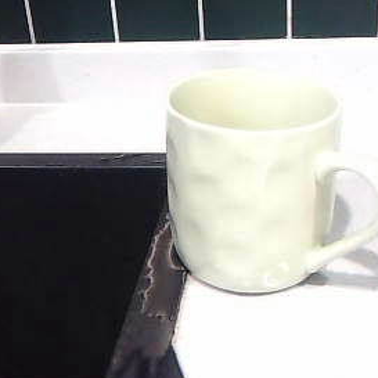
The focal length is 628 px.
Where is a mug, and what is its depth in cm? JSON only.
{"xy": [254, 180], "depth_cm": 28.7}
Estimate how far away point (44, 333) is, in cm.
50.8
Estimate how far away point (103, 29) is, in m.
0.569
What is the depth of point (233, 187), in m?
0.290
